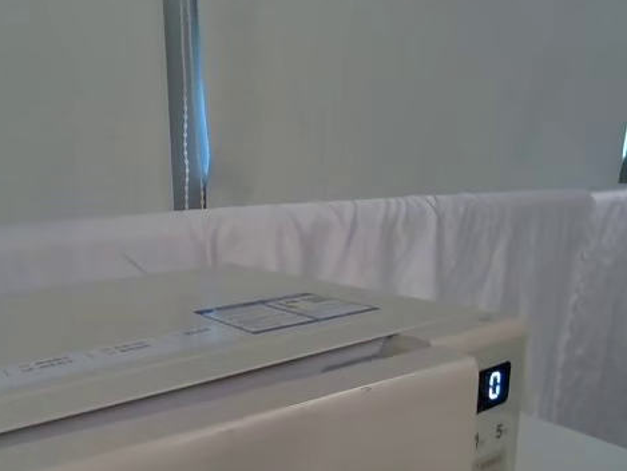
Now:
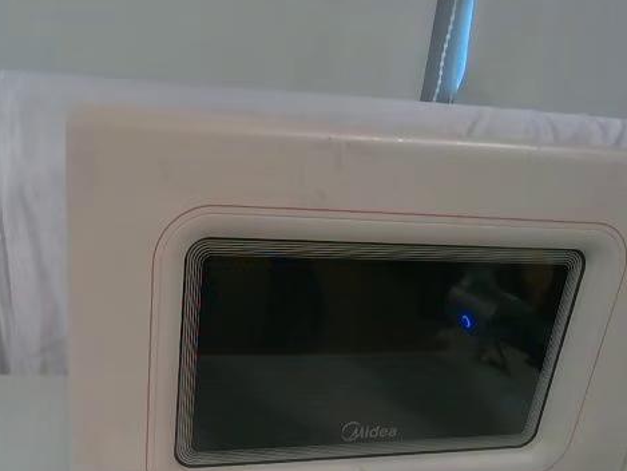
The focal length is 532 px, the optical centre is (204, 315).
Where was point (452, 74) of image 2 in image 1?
[198, 160]
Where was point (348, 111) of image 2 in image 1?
[73, 241]
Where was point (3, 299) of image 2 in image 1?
out of view
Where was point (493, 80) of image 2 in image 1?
[240, 162]
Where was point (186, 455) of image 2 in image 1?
out of view
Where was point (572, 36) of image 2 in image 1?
[300, 115]
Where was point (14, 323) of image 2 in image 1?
out of view
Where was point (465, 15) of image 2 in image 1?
[198, 103]
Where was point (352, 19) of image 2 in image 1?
[81, 117]
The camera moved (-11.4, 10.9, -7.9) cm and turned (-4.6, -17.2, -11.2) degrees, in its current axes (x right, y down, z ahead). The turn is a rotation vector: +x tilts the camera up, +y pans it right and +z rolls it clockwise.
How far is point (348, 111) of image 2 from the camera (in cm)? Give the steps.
Same point in image 1: (73, 241)
Lens distortion: small
With the camera's turn undone = (73, 241) rotated by (4.6, 17.2, 11.2) degrees = (254, 191)
Disparity in x = 254 - 348 = -94 px
Pixels from centre = 254 - 204 = 50 px
Depth = (focal length * move right - pixels from centre * move ahead) / disparity = (532 * (-11.4) - 50 * (-7.9)) / (-94) = (-6064.8 - (-395)) / (-94) = -5669.8 / (-94) = 60.3 cm
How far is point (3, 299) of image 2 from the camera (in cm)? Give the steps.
Same point in image 1: out of view, so can't triangulate
Estimated depth: about 61.4 cm
